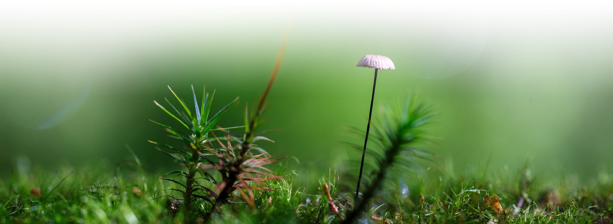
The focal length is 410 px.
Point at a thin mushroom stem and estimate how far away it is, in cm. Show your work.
Position in the image: (365, 138)
Endpoints: (355, 203), (378, 69)
Size in pixels = √((378 - 355)² + (203 - 69)²) = 136 px
Real size ≈ 3.6 cm
Depth = focal length · real size / size in pixels = 410 · 3.6 / 136 = 10.9 cm
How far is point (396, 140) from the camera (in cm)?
9.0
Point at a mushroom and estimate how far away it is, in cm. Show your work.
Position in the image: (376, 66)
Endpoints: (354, 203), (378, 54)
Size in pixels = √((378 - 354)² + (203 - 54)²) = 151 px
Real size ≈ 3.9 cm
Depth = focal length · real size / size in pixels = 410 · 3.9 / 151 = 10.6 cm
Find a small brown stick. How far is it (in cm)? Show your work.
Position in the image: (332, 203)
Endpoints: (324, 183), (340, 221)
Size in pixels = √((340 - 324)² + (221 - 183)²) = 41 px
Real size ≈ 1.1 cm
Depth = focal length · real size / size in pixels = 410 · 1.1 / 41 = 11.0 cm
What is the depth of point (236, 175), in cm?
9.7
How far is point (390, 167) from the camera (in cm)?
9.3
